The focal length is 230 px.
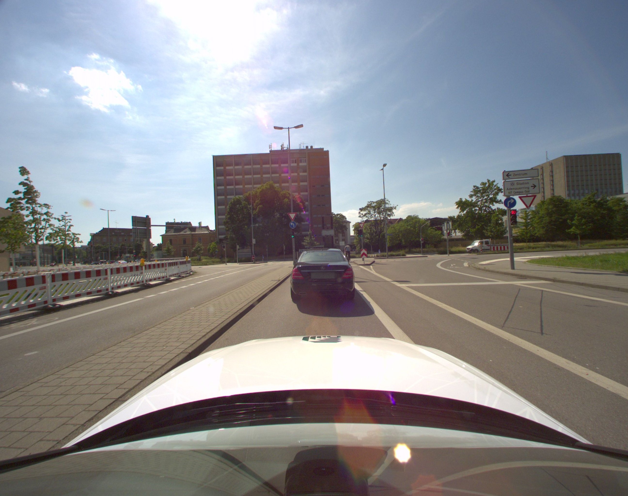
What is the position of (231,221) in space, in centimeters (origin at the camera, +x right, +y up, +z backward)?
(-2154, 600, -5791)

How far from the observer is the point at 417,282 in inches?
391

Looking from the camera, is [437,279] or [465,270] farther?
[465,270]

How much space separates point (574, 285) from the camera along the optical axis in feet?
26.9

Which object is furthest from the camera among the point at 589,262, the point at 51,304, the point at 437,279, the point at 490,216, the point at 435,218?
the point at 435,218

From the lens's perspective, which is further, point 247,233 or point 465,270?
point 247,233

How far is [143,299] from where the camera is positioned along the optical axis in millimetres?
8253

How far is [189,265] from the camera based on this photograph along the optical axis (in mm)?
19213

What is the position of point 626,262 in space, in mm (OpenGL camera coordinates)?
(14442, -757, -11006)

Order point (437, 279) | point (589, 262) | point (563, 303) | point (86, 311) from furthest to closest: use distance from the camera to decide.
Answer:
point (589, 262) → point (437, 279) → point (86, 311) → point (563, 303)

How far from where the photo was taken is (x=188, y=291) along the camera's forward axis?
941 cm

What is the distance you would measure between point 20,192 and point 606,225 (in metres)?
92.1

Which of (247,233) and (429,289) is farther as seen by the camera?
(247,233)

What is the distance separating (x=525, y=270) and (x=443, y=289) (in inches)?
270

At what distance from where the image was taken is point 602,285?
7.71m

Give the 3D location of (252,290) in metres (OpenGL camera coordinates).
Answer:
(-2.22, -1.48, -7.94)

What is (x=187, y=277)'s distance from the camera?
1612 centimetres

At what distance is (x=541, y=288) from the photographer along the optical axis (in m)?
7.93

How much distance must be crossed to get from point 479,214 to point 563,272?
150 feet

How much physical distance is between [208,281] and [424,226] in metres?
44.8

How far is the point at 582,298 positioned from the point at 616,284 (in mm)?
2627

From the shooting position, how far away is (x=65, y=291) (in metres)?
11.8

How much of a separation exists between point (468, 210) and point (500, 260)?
45.0m
